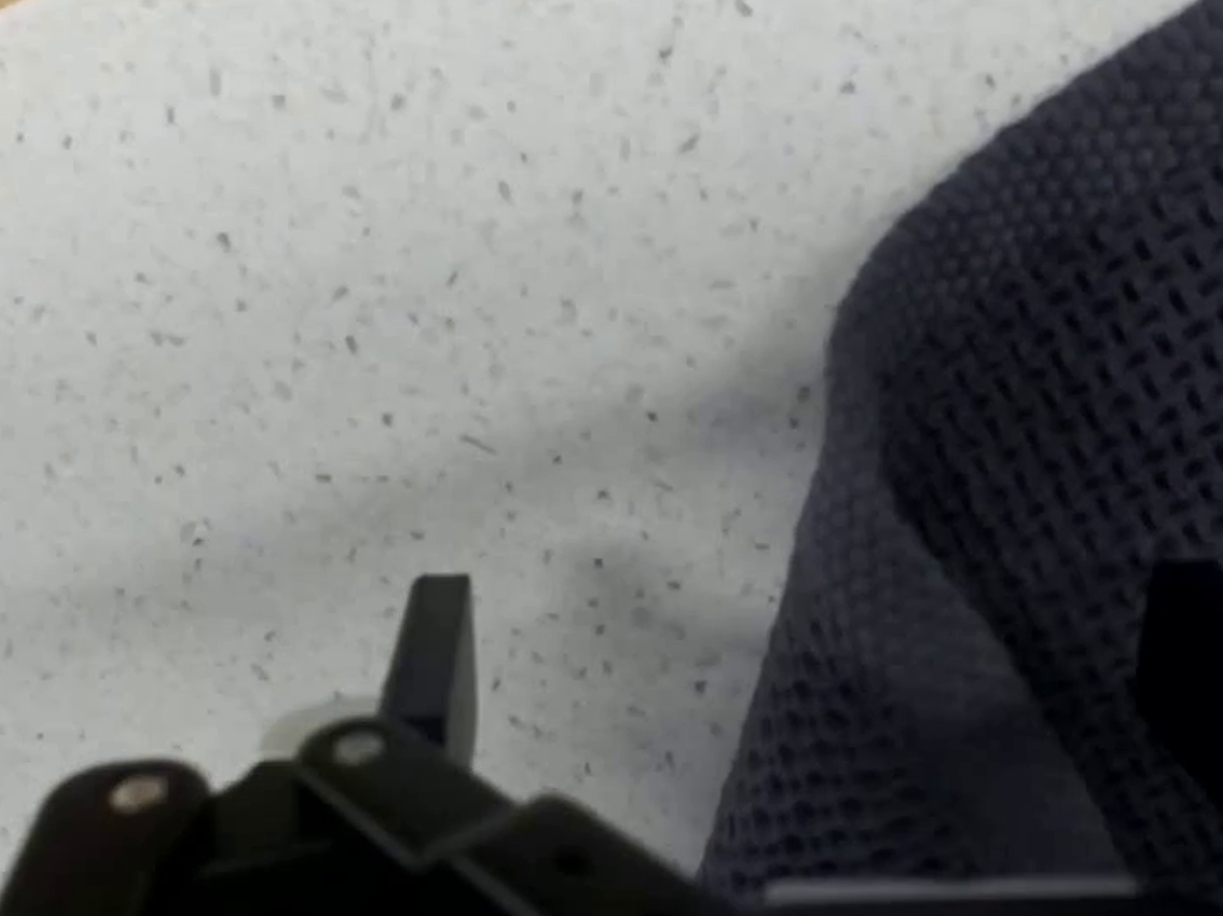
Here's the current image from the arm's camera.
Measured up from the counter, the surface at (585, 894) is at 10.8 cm.
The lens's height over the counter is 17.8 cm.
